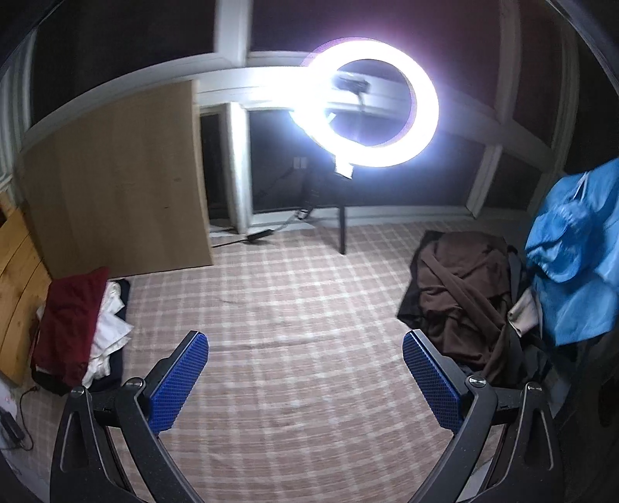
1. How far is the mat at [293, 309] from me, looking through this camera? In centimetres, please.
approximately 46 cm
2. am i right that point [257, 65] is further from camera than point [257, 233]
nope
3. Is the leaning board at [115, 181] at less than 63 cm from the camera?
yep
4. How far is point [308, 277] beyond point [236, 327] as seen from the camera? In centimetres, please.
approximately 11 cm
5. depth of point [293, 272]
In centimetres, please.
approximately 54 cm
